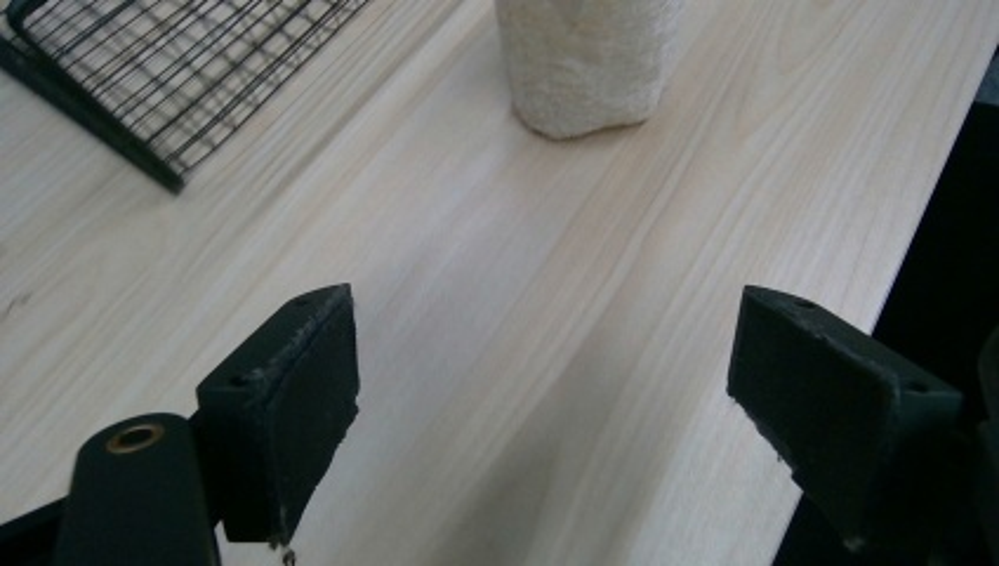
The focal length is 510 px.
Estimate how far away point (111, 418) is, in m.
0.175
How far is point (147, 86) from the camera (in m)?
0.226
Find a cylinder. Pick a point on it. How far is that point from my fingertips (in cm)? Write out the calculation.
Where the fingertips would meet: pixel (543, 317), depth: about 11.4 cm
Cylinder: pixel (585, 60), depth: about 16.3 cm
Ahead = object depth - fingertip depth = 16.3 - 11.4 = 4.9 cm
Right of the fingertips: about 1.8 cm
Down from the fingertips: about -7.9 cm
Distance = sqrt(ahead^2 + right^2 + down^2) = sqrt(4.9^2 + 1.8^2 + (-7.9)^2) = 9.5 cm
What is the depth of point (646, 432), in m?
0.162
